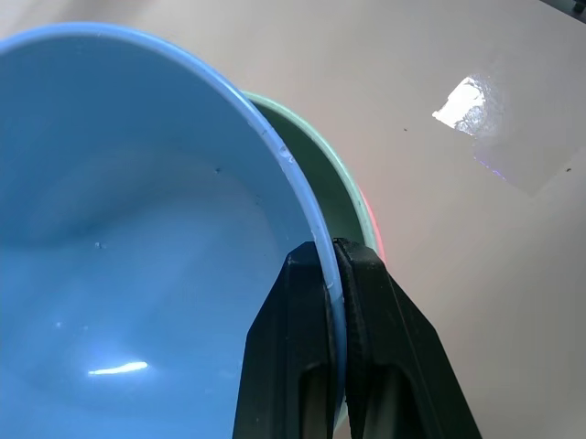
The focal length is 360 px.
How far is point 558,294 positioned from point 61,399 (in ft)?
0.671

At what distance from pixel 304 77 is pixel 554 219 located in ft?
0.477

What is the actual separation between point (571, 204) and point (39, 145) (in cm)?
21.0

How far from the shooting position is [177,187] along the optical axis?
0.127 metres

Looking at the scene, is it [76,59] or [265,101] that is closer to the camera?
[76,59]

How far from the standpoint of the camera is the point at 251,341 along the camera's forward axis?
63 mm

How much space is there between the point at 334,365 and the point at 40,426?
133mm

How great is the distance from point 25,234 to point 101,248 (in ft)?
0.088

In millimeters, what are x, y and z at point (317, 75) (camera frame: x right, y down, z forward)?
(14, -83, 205)

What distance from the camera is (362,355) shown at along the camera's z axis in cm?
6.1

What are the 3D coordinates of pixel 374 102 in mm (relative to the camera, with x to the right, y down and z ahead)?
(43, -63, 192)

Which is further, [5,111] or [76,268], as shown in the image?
[76,268]

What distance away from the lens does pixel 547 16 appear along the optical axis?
17.0 centimetres

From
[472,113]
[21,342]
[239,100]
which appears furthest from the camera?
[472,113]

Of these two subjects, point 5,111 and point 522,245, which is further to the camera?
point 522,245

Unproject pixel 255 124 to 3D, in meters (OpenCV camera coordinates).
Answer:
(-0.007, -0.019, 0.072)

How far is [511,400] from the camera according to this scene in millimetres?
152

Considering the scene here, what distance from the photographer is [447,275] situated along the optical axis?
0.167m

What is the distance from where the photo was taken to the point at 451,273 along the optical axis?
0.167 meters

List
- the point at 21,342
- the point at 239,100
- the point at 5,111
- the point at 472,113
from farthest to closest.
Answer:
the point at 472,113
the point at 21,342
the point at 5,111
the point at 239,100

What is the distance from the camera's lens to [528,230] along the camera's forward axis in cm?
16.0

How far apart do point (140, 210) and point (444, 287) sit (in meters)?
0.136

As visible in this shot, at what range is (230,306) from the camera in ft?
0.406
